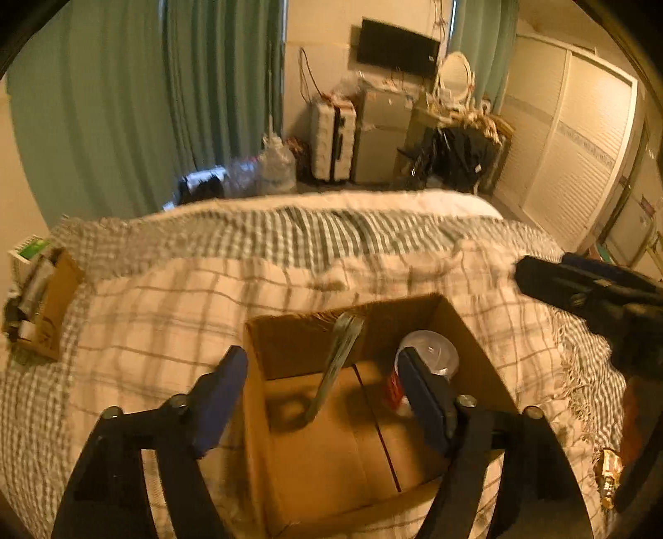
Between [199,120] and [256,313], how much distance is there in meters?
1.905

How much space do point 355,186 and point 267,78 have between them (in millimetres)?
1123

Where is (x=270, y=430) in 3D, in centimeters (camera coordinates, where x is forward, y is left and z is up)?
(23.8, 5.5, -15.8)

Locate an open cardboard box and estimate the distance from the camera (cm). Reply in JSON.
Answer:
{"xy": [307, 448], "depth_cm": 22.7}

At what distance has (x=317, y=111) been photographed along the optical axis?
1.473 m

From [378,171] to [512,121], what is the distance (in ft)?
5.361

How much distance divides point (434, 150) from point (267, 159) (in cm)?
97.8

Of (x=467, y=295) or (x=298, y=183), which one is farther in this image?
(x=298, y=183)

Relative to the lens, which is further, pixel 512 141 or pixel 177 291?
pixel 512 141

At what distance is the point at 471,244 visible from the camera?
378 mm

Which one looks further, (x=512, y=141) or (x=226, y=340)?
(x=512, y=141)

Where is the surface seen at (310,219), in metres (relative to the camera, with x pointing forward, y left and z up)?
(0.451, 0.022, 0.113)

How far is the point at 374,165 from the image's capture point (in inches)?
70.88

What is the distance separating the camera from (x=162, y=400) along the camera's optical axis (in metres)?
0.206

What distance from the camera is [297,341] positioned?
24.6cm

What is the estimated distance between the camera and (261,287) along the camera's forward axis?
33.0 cm

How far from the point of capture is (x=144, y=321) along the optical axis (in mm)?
252

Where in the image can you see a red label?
[395, 392]

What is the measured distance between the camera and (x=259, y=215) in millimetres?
439
